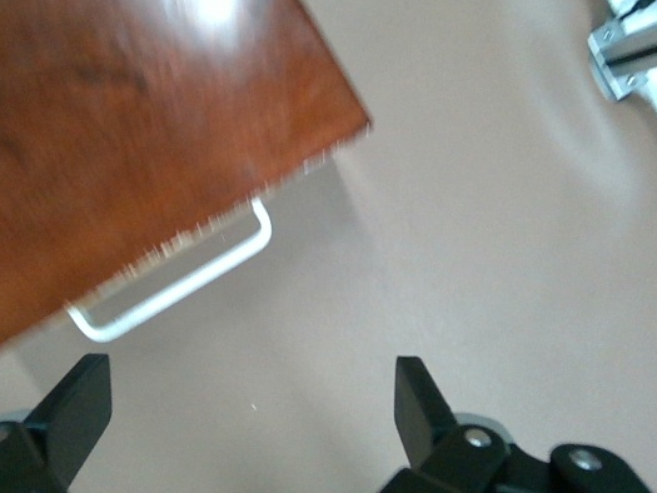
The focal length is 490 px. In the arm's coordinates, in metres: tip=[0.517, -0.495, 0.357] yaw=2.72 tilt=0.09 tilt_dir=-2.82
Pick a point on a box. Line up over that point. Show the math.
Box: pixel (91, 105)
Where the gripper would land: (251, 248)
Gap right in the picture ≈ -0.097 m
Gap up in the picture ≈ 0.120 m
Picture right, in the arm's axes = (cos(yaw), sin(yaw)) = (cos(2.72), sin(2.72)) = (-0.912, 0.409)
Picture up, in the arm's axes = (-sin(yaw), cos(yaw)) = (-0.409, -0.912)
Move = gap right * picture right + gap up * picture up = -0.097 * (-0.912, 0.409) + 0.120 * (-0.409, -0.912) = (0.039, -0.149) m
Target = tip + move = (0.517, -0.495) + (0.039, -0.149) = (0.556, -0.644) m
Length of the move = sqrt(0.039^2 + (-0.149)^2) = 0.154 m
Lined up to begin with (within 0.02 m)? 0.154 >= 0.02, so no
